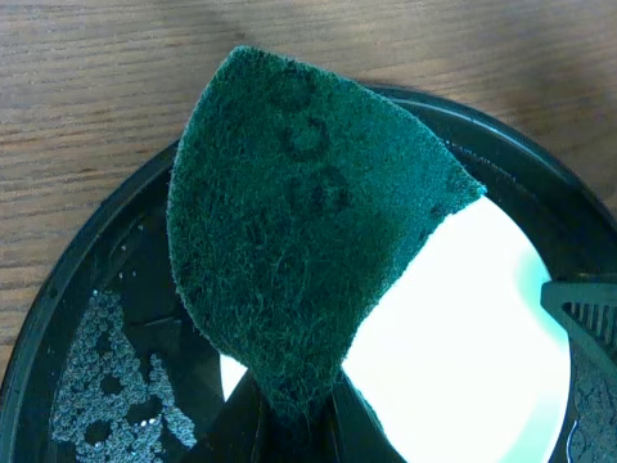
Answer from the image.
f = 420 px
Q: From the camera's point of view, is the green sponge or the black tray seen at (116,257) farther away? Tell me briefly.
A: The black tray is deeper.
Q: will need to grip the green sponge, how wide is it
Tell me briefly.
A: About 4.7 centimeters across.
